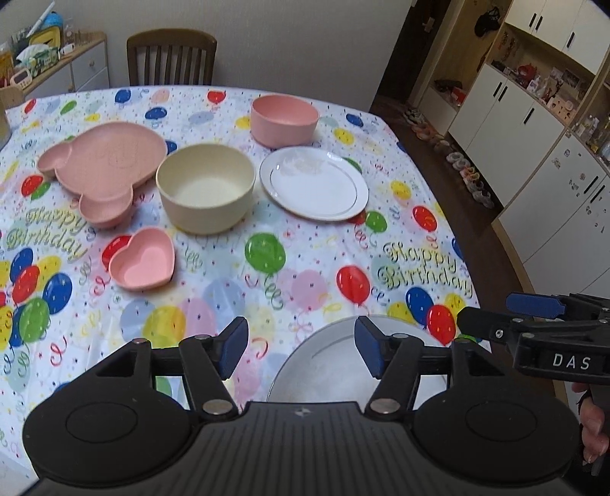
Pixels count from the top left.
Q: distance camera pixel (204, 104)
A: approximately 46.8 centimetres
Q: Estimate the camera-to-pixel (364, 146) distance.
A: approximately 49.0 centimetres
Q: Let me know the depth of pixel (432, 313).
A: approximately 30.8 centimetres
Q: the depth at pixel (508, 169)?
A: approximately 156.4 centimetres
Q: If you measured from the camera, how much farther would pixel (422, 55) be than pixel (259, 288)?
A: approximately 195.0 centimetres
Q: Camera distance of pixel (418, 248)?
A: approximately 36.4 centimetres
